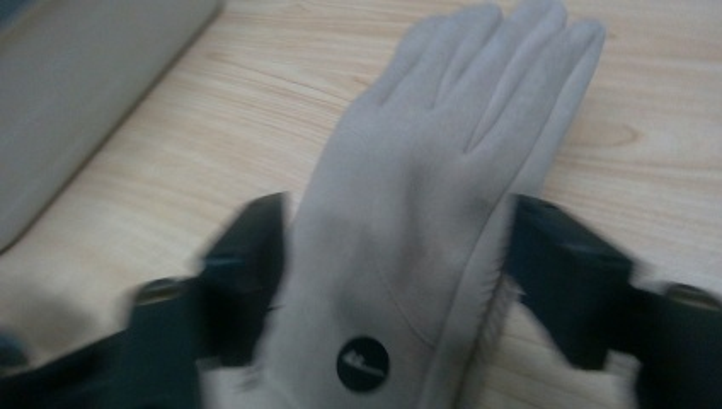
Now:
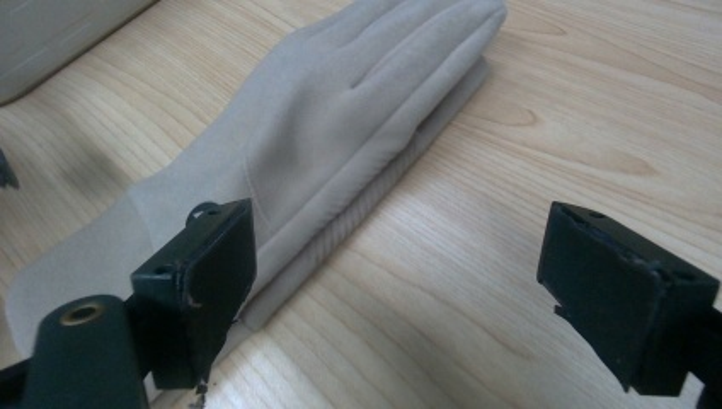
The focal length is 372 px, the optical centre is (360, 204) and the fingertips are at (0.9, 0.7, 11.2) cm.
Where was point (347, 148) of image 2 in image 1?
[477, 221]
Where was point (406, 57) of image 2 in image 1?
[520, 104]
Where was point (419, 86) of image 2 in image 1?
[541, 132]
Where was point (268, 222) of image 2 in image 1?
[423, 335]
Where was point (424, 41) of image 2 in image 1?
[534, 83]
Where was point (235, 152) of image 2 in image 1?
[357, 263]
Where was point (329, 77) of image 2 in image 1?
[435, 146]
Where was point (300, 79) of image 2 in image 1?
[404, 155]
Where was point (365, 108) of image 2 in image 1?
[489, 172]
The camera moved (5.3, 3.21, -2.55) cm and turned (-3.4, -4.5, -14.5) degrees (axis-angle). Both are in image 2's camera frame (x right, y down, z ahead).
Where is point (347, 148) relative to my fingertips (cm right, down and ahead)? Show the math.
In image 1: (477, 221)
Lens distortion: small
With the camera's turn undone = (477, 221) rotated by (3.4, 4.5, 14.5) degrees = (504, 232)
Disparity in x = 504 - 347 = 157 px
Pixels from centre = 504 - 360 = 144 px
Depth = (focal length * move right - pixels from centre * move ahead) / disparity = (372 * 5.3 - 144 * (-2.55)) / 157 = (1971.6 - (-367.2)) / 157 = 2338.8 / 157 = 14.9 cm
Right of the camera = (x - centre x) * depth / focal length = (347 - 360) * 14.9 / 372 = -0.5 cm
Down from the camera = (y - centre y) * depth / focal length = (148 - 204) * 14.9 / 372 = -2.2 cm
From the fingertips = (right, down, depth) - fingertips = (-0.5, -2.2, 14.9) - (0.9, 0.7, 11.2) = (-1.4, -2.9, 3.7) cm
Would the fingertips close on that exact spot? no
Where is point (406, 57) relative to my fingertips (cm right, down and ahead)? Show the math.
In image 1: (520, 104)
Lens distortion: small
With the camera's turn undone = (520, 104) rotated by (3.4, 4.5, 14.5) degrees = (583, 125)
Disparity in x = 583 - 406 = 177 px
Pixels from centre = 583 - 360 = 223 px
Depth = (focal length * move right - pixels from centre * move ahead) / disparity = (372 * 5.3 - 223 * (-2.55)) / 177 = (1971.6 - (-568.65)) / 177 = 2540.25 / 177 = 14.4 cm
Right of the camera = (x - centre x) * depth / focal length = (406 - 360) * 14.4 / 372 = 1.8 cm
Down from the camera = (y - centre y) * depth / focal length = (57 - 204) * 14.4 / 372 = -5.7 cm
From the fingertips = (right, down, depth) - fingertips = (1.8, -5.7, 14.4) - (0.9, 0.7, 11.2) = (0.9, -6.4, 3.2) cm
Would the fingertips close on that exact spot? no
